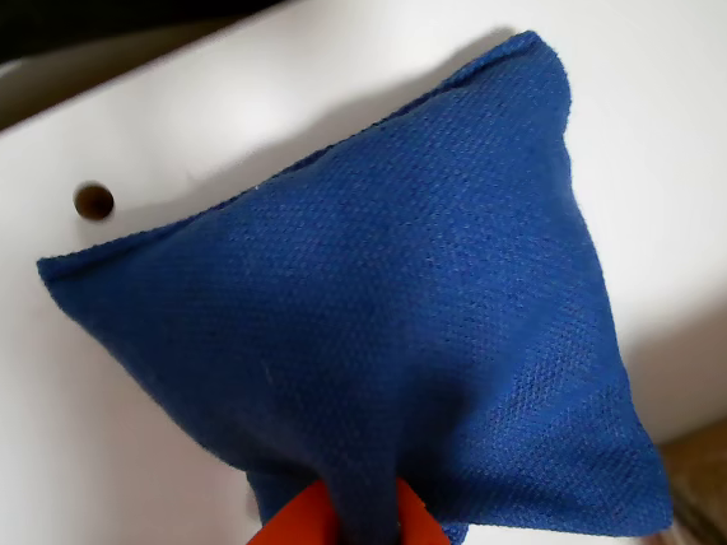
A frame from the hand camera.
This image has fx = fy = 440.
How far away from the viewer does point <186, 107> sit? 0.080 m
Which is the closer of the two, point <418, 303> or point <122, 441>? point <418, 303>
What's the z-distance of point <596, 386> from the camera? 0.091 m
